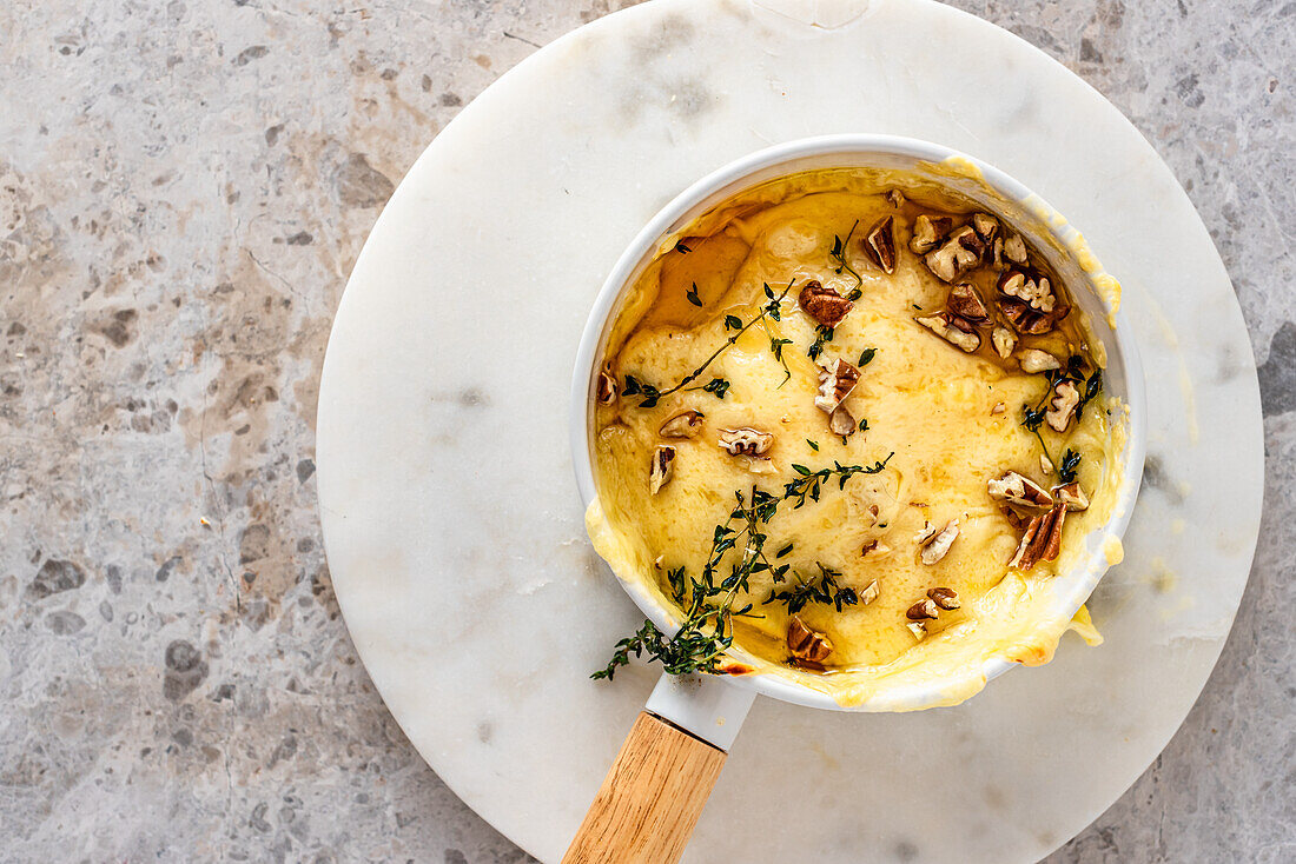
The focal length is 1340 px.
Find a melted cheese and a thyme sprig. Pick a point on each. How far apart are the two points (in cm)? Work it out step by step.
Melted cheese: pixel (903, 430), depth ≈ 35.9 cm
Thyme sprig: pixel (722, 593), depth ≈ 35.5 cm
Gap across the image ≈ 6.5 cm
Depth gap = 35.9 - 35.5 = 0.4 cm
Distance = √(gap across the image² + depth gap²) = √(6.5² + 0.4²) = 6.5 cm
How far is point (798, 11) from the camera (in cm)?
37.1
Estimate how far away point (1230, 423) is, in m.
0.378
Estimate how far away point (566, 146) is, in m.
0.374
